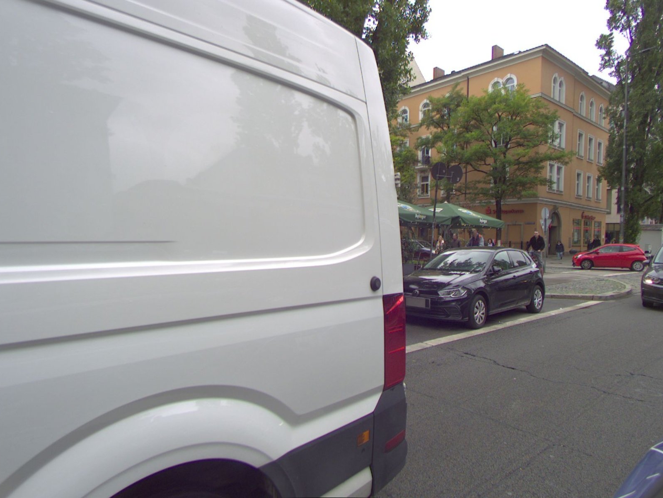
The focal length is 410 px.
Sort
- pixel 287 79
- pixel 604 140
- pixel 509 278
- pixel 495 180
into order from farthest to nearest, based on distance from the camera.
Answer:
pixel 604 140, pixel 495 180, pixel 509 278, pixel 287 79

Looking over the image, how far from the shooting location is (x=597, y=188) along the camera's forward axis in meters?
42.5

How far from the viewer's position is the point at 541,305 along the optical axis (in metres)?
9.11

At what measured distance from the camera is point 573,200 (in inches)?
1476

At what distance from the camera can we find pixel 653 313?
878 centimetres

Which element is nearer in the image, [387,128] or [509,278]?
[387,128]

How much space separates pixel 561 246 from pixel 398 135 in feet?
116

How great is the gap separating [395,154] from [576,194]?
43557mm

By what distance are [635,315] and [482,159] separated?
24.1 m

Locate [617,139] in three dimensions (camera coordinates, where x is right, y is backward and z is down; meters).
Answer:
(21.09, -30.12, -7.73)

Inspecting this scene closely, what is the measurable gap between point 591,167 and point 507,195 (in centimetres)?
1579

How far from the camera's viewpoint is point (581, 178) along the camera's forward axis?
132 feet

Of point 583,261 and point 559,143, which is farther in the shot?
point 559,143

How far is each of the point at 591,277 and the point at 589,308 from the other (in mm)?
7952

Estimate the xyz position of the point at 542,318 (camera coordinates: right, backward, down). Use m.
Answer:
(4.18, -8.13, 1.33)

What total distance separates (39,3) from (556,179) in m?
35.0

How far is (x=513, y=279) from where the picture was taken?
26.3 feet

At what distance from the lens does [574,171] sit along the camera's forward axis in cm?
3852

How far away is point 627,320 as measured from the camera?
7.93 m

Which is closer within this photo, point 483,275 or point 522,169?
point 483,275

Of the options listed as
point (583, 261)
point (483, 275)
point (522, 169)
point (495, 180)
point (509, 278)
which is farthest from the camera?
point (495, 180)

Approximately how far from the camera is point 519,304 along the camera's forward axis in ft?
27.6

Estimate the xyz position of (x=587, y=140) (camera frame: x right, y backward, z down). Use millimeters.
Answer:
(25293, -40330, -10279)
